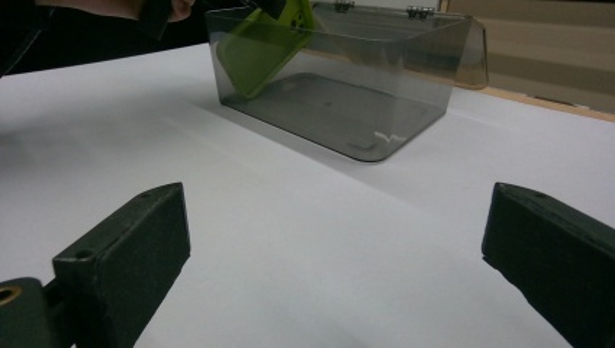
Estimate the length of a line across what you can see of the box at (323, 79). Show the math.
Actual span ≈ 25.0 cm
Edges: (215, 72), (451, 88)
Apparent span = √((451 - 215)² + (88 - 72)²) = 237 px
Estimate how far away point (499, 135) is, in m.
0.306
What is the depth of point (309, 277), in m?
0.169
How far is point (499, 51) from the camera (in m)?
1.259
